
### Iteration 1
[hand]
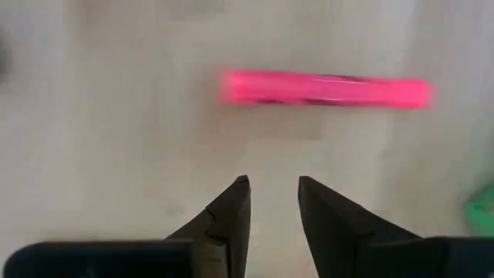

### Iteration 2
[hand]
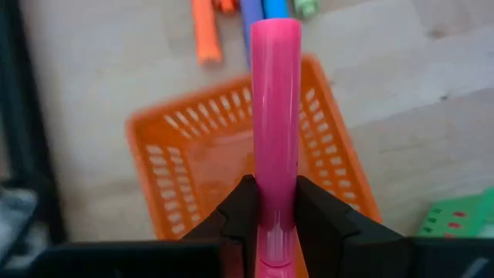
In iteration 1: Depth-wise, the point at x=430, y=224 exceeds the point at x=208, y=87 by 0.034 m.
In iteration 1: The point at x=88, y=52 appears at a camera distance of 0.129 m.
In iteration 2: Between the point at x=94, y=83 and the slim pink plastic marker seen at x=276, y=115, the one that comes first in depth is the slim pink plastic marker seen at x=276, y=115.
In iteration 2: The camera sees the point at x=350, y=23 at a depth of 0.201 m.
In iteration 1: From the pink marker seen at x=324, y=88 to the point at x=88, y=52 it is 0.127 m.
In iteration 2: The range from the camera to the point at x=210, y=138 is 0.190 m.
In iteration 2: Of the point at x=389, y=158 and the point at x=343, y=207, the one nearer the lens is the point at x=343, y=207.
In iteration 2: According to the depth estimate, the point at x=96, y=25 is 0.211 m from the camera.
